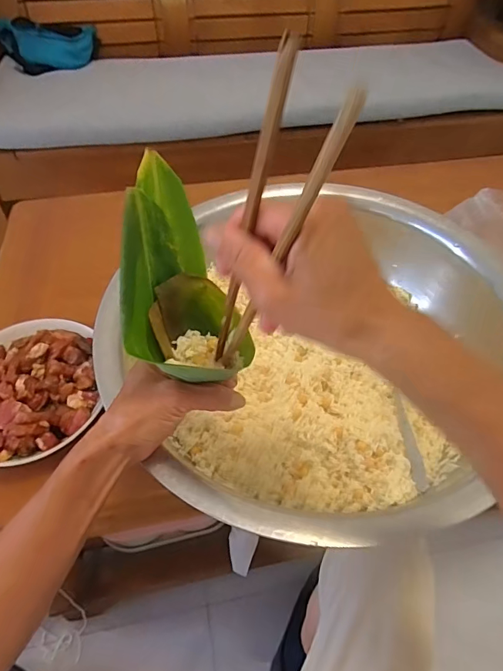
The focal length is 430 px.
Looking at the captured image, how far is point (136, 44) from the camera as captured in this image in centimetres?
133.8

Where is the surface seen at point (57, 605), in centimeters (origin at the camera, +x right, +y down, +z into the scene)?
(-29.9, 41.6, 66.7)

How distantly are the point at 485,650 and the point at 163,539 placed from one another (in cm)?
56.8

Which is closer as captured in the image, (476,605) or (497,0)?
(476,605)

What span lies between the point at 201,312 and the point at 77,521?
167 mm

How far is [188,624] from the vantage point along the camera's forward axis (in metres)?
0.735

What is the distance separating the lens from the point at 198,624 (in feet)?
2.405

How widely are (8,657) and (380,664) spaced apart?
29.8 centimetres

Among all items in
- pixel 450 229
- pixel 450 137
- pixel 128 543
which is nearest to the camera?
pixel 450 229

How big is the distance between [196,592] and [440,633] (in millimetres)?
440

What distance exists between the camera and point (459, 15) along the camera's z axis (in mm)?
1443

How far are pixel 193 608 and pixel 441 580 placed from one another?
45.4 cm

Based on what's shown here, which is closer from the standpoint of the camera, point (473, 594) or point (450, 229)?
point (450, 229)

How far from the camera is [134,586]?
753mm

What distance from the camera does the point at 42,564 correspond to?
0.902ft

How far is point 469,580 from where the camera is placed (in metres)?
0.769

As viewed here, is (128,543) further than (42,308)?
Yes

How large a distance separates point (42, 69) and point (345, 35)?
95.8 centimetres

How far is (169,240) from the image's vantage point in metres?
0.306

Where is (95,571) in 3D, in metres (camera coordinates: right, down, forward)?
(-0.266, 0.404, 0.738)

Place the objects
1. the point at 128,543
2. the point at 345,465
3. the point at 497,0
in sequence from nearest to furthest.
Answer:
the point at 345,465
the point at 128,543
the point at 497,0

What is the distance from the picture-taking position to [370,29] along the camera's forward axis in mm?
1424

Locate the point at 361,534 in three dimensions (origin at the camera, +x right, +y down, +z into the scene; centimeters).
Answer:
(8.0, 14.4, 31.3)
